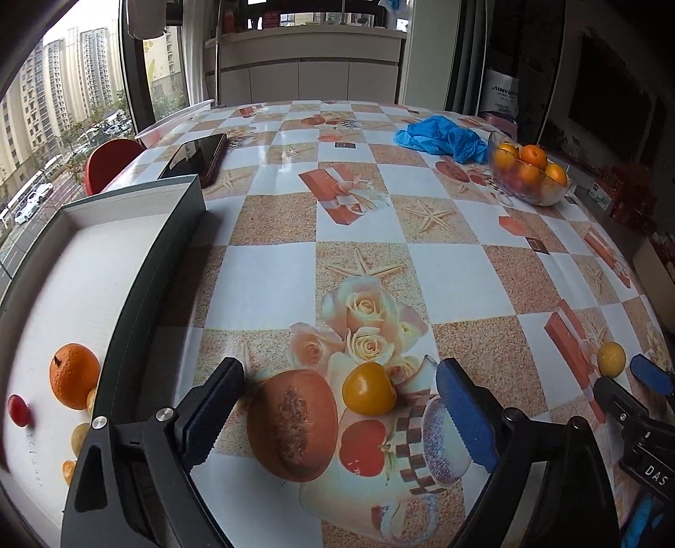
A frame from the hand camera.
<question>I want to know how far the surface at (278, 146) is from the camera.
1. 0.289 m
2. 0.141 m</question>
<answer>1</answer>
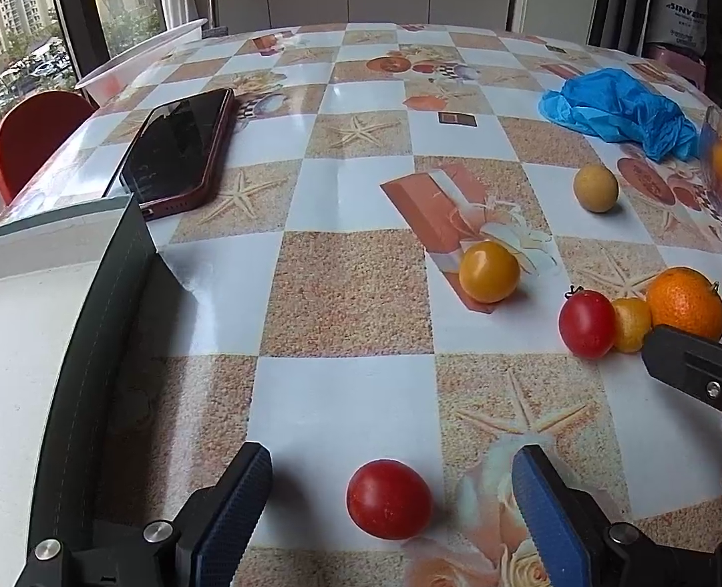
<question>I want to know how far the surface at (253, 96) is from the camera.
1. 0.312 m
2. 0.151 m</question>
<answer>1</answer>
